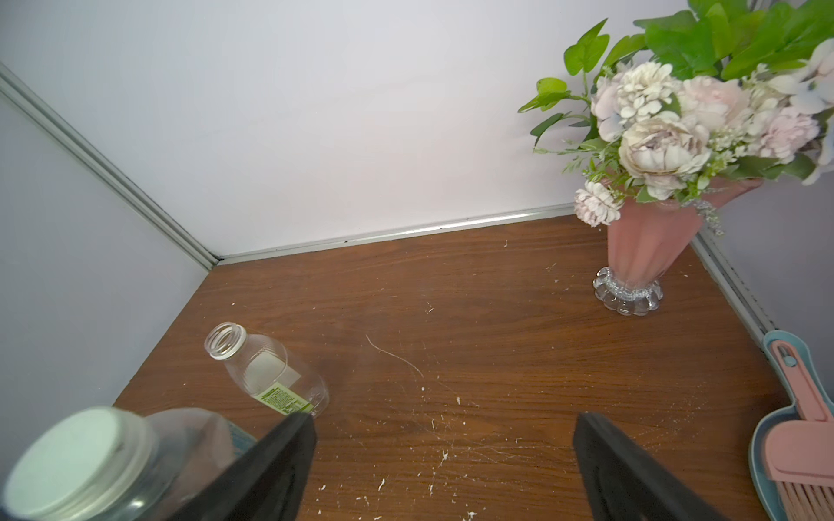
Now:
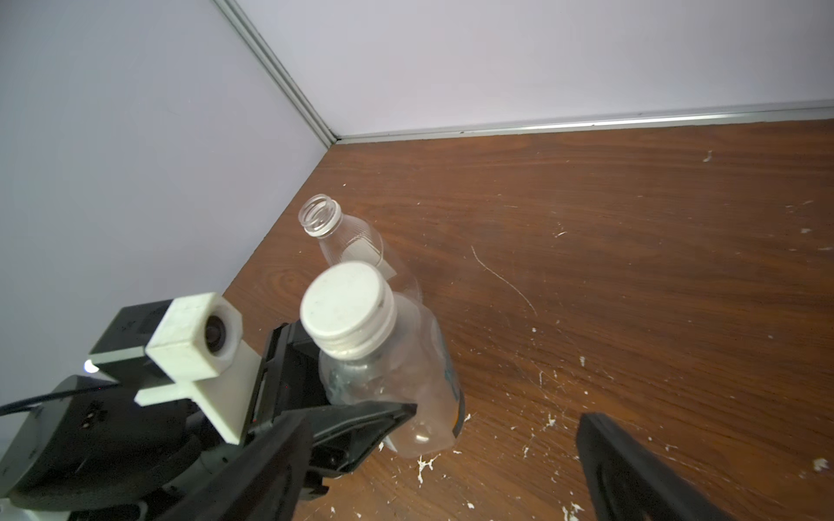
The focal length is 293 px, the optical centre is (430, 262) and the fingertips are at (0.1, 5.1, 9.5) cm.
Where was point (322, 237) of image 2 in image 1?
[228, 359]
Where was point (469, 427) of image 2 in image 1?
[384, 490]
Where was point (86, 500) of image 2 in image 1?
out of view
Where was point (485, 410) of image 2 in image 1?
[396, 469]
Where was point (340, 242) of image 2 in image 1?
[245, 359]
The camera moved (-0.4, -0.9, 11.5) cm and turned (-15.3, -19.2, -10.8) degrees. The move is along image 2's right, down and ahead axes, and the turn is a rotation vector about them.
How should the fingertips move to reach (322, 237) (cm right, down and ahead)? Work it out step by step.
Same point in image 1: (228, 359)
Lens distortion: small, but non-square pixels can throw off triangulation
Estimated depth ≈ 29.7 cm
Right of the camera = (x − centre x) × depth ÷ focal length = (322 − 430) × 29.7 ÷ 293 = -10.9 cm
Down from the camera = (y − centre y) × depth ÷ focal length = (237 − 262) × 29.7 ÷ 293 = -2.5 cm
Offset = (right, down, depth) − fingertips = (-10.9, -2.5, 29.7) − (0.1, 5.1, 9.5) = (-11.0, -7.6, 20.2) cm
Would closing now pinch that exact spot? no
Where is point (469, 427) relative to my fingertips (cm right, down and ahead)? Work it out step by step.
Same point in image 1: (384, 490)
Lens distortion: small, but non-square pixels can throw off triangulation
Estimated depth ≈ 32.0 cm
Right of the camera ≈ 4.2 cm
Down from the camera ≈ 16.9 cm
Offset = (right, down, depth) − fingertips = (4.2, 16.9, 32.0) − (0.1, 5.1, 9.5) = (4.1, 11.8, 22.5) cm
Would closing now pinch that exact spot? no
